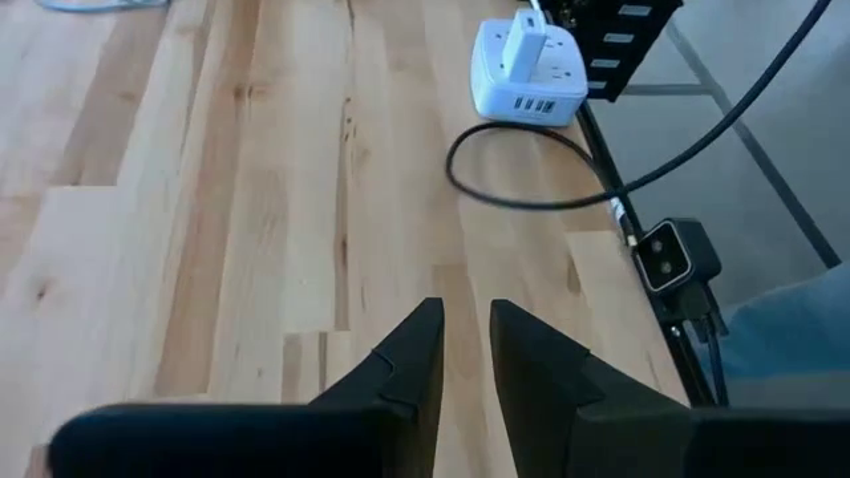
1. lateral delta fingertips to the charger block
Right by 9 cm.
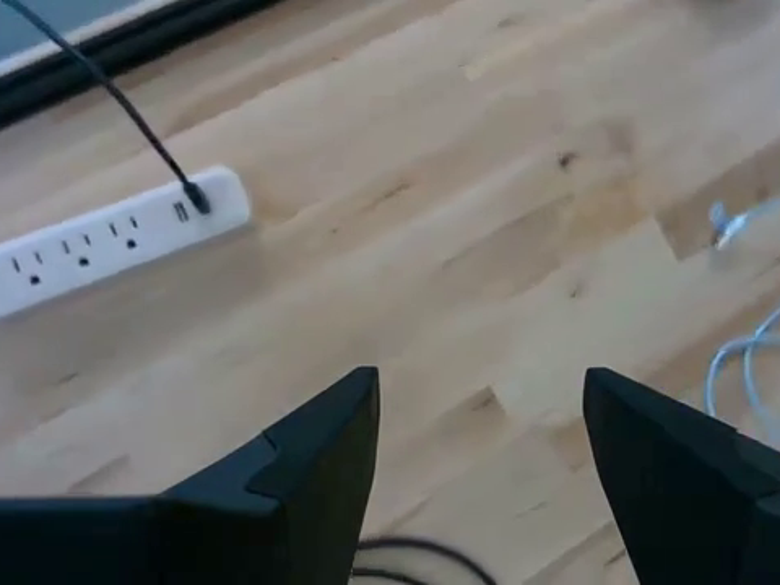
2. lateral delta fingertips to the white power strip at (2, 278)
Left by 27 cm.
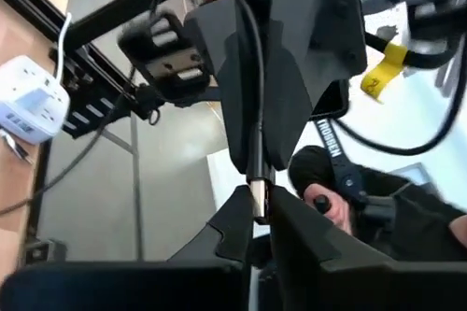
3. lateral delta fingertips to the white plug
Left by 30 cm.
